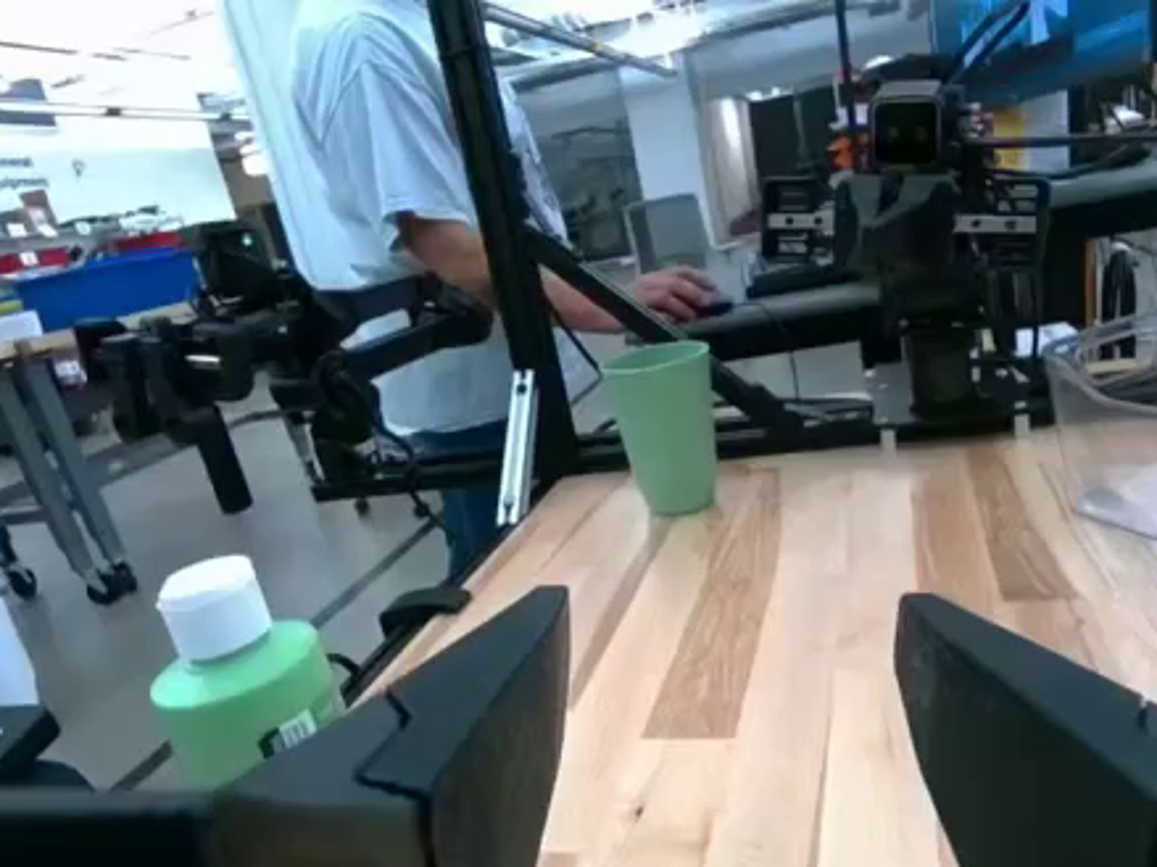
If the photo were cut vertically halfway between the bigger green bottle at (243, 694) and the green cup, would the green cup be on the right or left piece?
Right.

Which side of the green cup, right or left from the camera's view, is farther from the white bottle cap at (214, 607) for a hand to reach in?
Right.

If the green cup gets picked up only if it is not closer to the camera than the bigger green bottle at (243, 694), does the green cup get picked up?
Yes.

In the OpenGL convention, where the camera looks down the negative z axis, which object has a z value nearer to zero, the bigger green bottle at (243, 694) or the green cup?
The bigger green bottle.

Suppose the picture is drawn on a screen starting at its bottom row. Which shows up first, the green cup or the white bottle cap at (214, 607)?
The white bottle cap.

